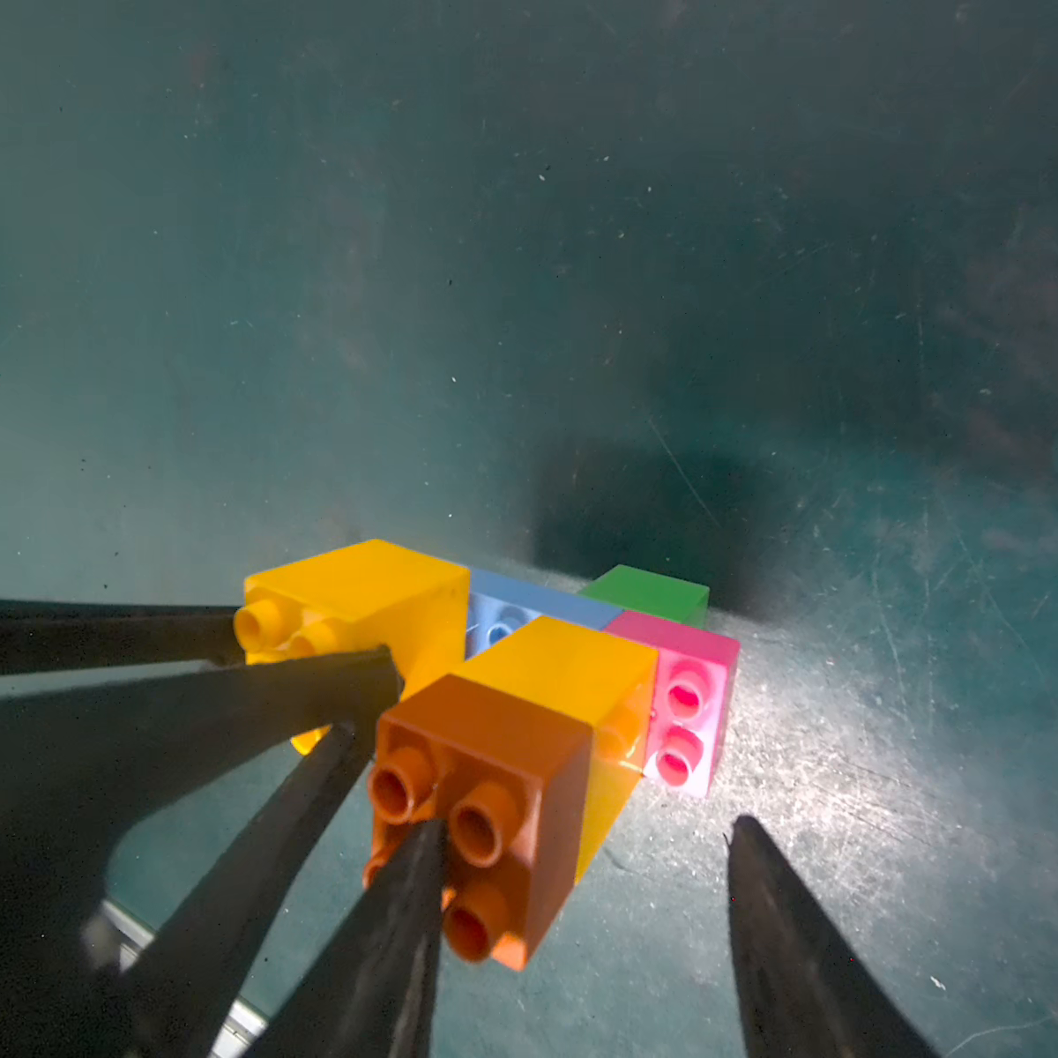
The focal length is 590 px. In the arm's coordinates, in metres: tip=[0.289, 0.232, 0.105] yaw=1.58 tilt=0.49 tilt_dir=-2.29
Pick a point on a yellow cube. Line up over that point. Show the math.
Yellow cube: at (367, 597)
Going straight down, the gripper lands at: (571, 859)
Offset right in the picture ~ -0.051 m
Offset up in the picture ~ 0.031 m
Picture right, in the arm's axes = (cos(yaw), sin(yaw)) = (cos(1.58), sin(1.58)) = (-0.009, 1.000)
Picture up, in the arm's axes = (-sin(yaw), cos(yaw)) = (-1.000, -0.009)
Move = offset right * picture right + offset up * picture up = -0.051 * (-0.009, 1.000) + 0.031 * (-1.000, -0.009) = (-0.031, -0.051) m
New position = tip + move = (0.289, 0.232) + (-0.031, -0.051) = (0.258, 0.181) m
Distance to move = sqrt((-0.031)**2 + (-0.051)**2) = 0.060 m
Lined up before moving (within 0.02 m)? 0.060 >= 0.02, so no
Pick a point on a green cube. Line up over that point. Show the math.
Green cube: at (649, 592)
Going straight down, the gripper lands at: (571, 859)
Offset right in the picture ~ -0.005 m (as if seen from straight overhead; perspective puts the point's pixel right of the landing spot)
Offset up in the picture ~ 0.024 m
Picture right, in the arm's axes = (cos(yaw), sin(yaw)) = (cos(1.58), sin(1.58)) = (-0.009, 1.000)
Picture up, in the arm's axes = (-sin(yaw), cos(yaw)) = (-1.000, -0.009)
Move = offset right * picture right + offset up * picture up = -0.005 * (-0.009, 1.000) + 0.024 * (-1.000, -0.009) = (-0.024, -0.005) m
New position = tip + move = (0.289, 0.232) + (-0.024, -0.005) = (0.265, 0.227) m
Distance to move = sqrt((-0.024)**2 + (-0.005)**2) = 0.025 m
Lined up before moving (within 0.02 m)? 0.025 >= 0.02, so no
